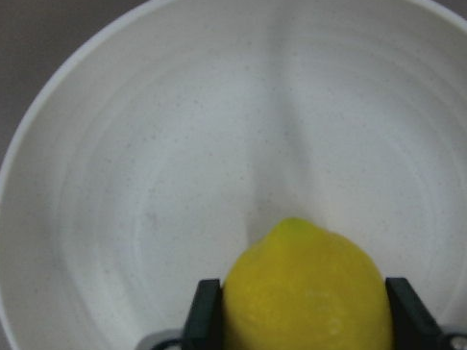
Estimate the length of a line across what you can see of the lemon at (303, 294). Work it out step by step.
Real size: about 5.1 cm
Edge pixels: (223, 294), (386, 294)
Size in the image = 386 - 223 = 163 px
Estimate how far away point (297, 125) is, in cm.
16.3
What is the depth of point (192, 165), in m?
0.17
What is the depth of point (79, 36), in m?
0.16
